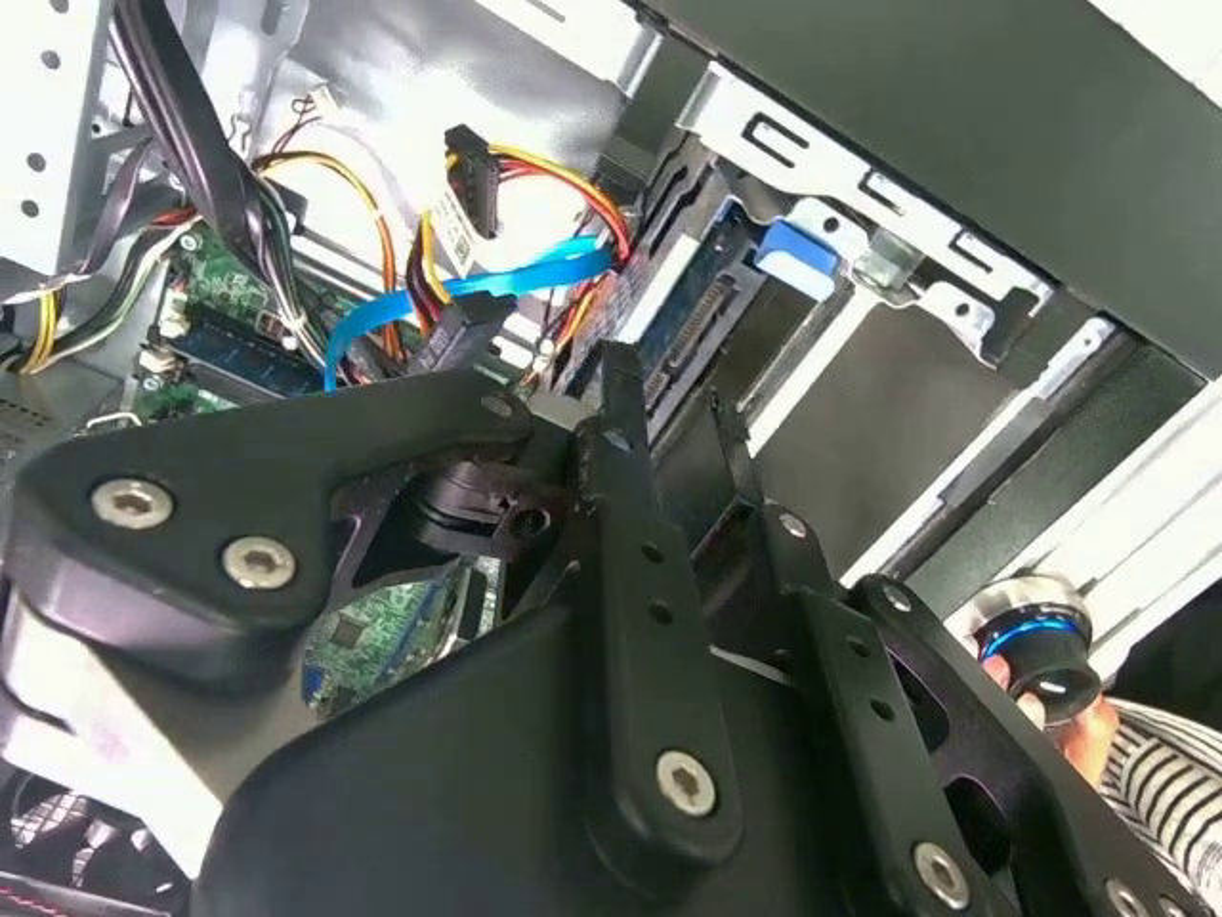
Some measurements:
[request] The plug at pixel [472, 190]: how wide (millimetres)? Digits only.
[reply] 12
[request] Which is nearer to the camera, would you say: the striped sleeve at pixel [1142, 757] or the plug at pixel [472, 190]?
[reply] plug
[request] Along its longest axis, how long is the plug at pixel [472, 190] (millimetres)? Digits only.
[reply] 23
[request] From the camera, how far is the disk at pixel [711, 287] (millimetres)? Digits only.
[reply] 170
